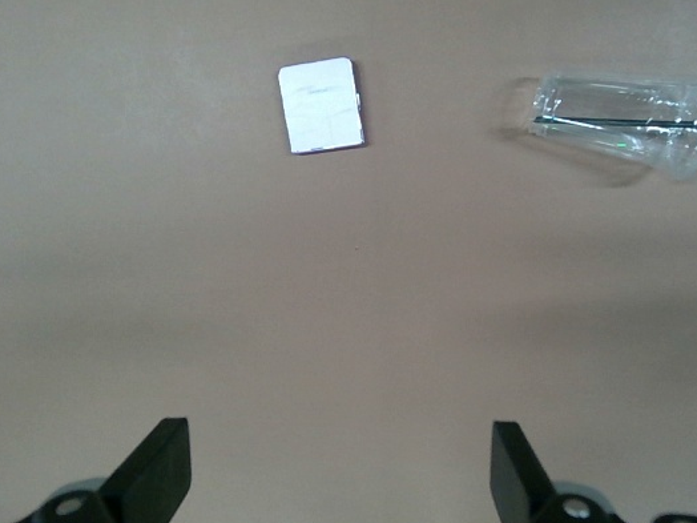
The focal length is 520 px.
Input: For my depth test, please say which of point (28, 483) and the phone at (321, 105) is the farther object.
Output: point (28, 483)
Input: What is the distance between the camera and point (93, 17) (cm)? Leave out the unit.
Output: 53.6
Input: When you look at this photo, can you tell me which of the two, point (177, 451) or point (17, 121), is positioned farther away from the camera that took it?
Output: point (17, 121)
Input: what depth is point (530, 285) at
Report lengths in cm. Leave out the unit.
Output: 53.9
